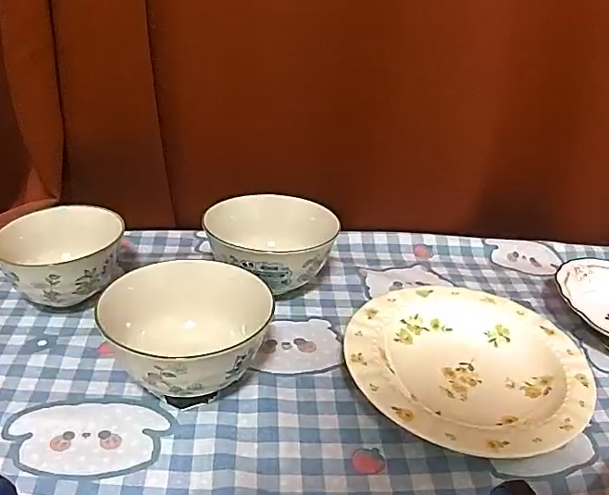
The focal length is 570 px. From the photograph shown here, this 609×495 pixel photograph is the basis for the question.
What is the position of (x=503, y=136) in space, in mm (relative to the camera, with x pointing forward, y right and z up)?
(626, 231, 132)

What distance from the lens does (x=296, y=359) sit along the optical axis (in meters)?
0.458

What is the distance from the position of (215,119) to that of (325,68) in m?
0.127

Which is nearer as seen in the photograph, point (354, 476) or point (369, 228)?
point (354, 476)

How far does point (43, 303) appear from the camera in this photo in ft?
1.529

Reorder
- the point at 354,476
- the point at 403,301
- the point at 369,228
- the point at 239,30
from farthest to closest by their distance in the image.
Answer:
the point at 369,228, the point at 239,30, the point at 403,301, the point at 354,476

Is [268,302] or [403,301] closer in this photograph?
[268,302]

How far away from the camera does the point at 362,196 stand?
2.138ft

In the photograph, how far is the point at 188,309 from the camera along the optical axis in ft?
1.422

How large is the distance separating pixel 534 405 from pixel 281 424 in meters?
0.197

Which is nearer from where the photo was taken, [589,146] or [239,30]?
[239,30]

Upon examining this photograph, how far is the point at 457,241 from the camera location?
0.663m

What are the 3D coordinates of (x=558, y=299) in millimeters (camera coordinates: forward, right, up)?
(583, 281, -50)

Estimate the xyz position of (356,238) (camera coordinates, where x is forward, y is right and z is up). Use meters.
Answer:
(0.661, 0.061, 0.011)

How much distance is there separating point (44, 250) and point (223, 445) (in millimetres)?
280

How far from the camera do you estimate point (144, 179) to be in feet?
1.989

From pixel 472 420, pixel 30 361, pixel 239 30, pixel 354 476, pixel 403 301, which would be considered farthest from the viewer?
pixel 239 30

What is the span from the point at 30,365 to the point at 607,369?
518 mm

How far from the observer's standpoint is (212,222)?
52.9 cm

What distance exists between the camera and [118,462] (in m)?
0.344

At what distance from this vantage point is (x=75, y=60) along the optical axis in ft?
1.679

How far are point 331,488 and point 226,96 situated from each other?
401mm

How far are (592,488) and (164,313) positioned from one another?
0.351 m
